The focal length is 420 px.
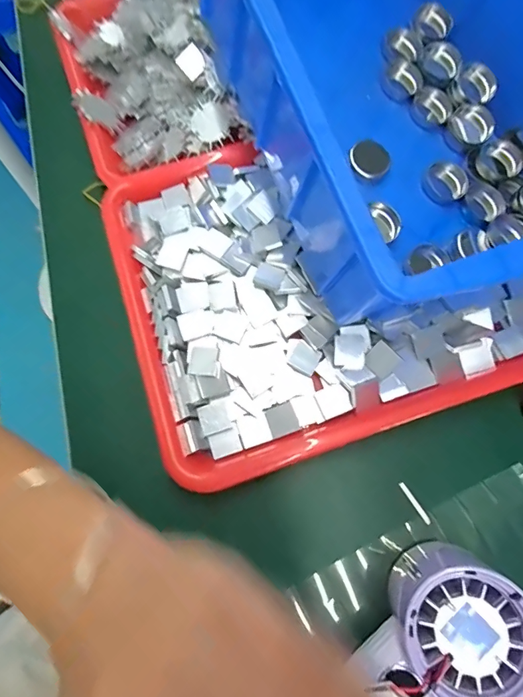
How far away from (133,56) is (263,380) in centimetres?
33.2

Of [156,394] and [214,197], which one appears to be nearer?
[156,394]

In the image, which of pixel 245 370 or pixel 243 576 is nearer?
pixel 243 576

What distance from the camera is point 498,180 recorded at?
30.5 cm

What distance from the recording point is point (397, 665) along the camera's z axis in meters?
0.21

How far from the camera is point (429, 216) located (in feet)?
0.98

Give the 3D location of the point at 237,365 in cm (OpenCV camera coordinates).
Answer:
(-1.7, 1.2, 29.6)

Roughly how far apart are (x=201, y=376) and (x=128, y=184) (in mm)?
177

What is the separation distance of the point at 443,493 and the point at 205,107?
1.161 ft

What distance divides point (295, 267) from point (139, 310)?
118mm

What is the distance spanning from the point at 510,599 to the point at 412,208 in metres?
0.24

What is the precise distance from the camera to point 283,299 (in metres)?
0.31

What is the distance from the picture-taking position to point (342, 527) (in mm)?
270

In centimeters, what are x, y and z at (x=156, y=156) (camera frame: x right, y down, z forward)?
(-9.1, -16.5, 35.8)

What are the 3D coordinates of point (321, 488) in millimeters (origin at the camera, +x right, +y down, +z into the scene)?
(41, 95, 281)

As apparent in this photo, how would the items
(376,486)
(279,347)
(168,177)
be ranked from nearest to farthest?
(376,486)
(279,347)
(168,177)

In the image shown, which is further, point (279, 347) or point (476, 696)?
point (279, 347)

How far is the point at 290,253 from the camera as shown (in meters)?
0.31

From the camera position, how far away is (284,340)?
1.011 ft

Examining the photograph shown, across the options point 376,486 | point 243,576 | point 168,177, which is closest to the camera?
point 243,576

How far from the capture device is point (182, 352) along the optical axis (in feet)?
0.97

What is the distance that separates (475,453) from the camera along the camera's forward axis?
0.916ft

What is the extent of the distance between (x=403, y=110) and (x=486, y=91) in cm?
6.4
